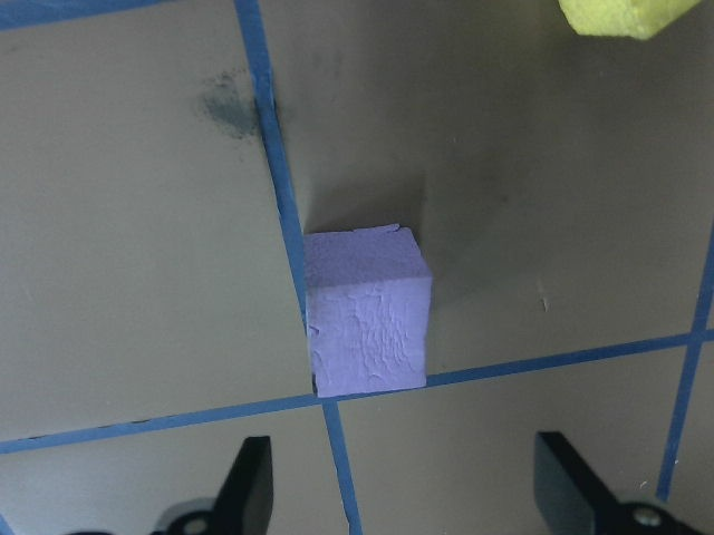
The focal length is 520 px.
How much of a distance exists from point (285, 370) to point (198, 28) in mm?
193

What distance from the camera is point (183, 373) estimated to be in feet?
1.022

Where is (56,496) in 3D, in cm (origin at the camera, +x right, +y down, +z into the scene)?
(-20.9, 15.8, 34.8)

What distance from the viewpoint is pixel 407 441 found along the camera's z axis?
0.352 metres

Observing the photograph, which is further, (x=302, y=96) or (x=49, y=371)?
(x=49, y=371)

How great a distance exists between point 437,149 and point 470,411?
0.180 metres

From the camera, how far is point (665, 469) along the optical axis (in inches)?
15.21

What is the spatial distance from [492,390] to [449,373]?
0.111ft

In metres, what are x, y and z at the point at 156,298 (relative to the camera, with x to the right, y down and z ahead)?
(-0.115, 0.019, 0.287)

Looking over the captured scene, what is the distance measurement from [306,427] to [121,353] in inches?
4.86

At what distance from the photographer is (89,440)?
1.079 feet

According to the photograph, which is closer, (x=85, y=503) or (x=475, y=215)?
(x=475, y=215)

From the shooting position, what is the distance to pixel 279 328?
302 mm

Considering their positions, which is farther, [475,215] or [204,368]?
[204,368]

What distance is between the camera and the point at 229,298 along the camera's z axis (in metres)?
0.291

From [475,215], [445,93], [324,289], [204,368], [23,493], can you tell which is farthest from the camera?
[23,493]

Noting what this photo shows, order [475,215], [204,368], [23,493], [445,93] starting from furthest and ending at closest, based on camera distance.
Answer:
[23,493]
[204,368]
[475,215]
[445,93]

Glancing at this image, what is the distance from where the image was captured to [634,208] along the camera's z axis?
0.286 m

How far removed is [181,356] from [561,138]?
0.244 m

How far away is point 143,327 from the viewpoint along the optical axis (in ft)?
0.967

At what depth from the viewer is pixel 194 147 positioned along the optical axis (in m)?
0.252

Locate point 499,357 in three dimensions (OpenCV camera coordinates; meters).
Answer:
(0.086, 0.059, 0.325)

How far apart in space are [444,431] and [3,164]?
0.979 ft
